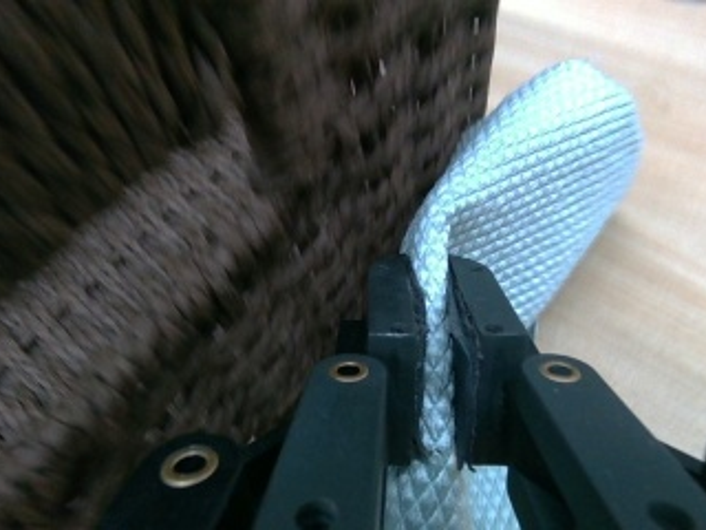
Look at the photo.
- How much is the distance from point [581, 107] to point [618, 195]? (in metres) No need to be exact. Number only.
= 0.04
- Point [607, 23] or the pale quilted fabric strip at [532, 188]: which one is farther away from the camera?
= point [607, 23]
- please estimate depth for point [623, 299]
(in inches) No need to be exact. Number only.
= 6
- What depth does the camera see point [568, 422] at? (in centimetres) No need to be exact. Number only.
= 6
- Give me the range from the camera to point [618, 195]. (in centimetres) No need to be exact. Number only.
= 13
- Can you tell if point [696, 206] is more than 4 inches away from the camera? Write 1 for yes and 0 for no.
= 1
